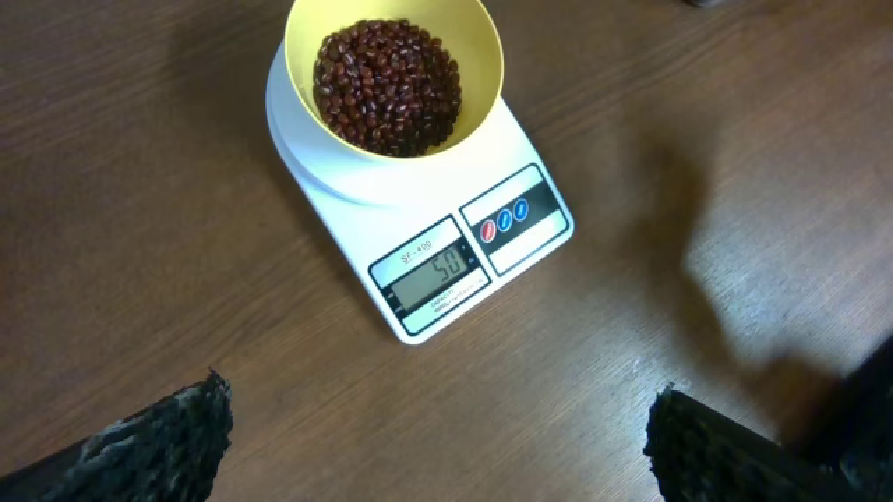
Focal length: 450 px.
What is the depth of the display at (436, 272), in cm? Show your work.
Real size: about 5.2 cm
Endpoints: (397, 299), (461, 255)
Size in pixels = sqrt((461 - 397)^2 + (299 - 255)^2) = 78 px
Distance = focal length * real size / size in pixels = 450 * 5.2 / 78 = 30.0 cm
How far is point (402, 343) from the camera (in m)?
0.314
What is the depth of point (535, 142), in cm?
35.2
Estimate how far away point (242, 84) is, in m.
0.309
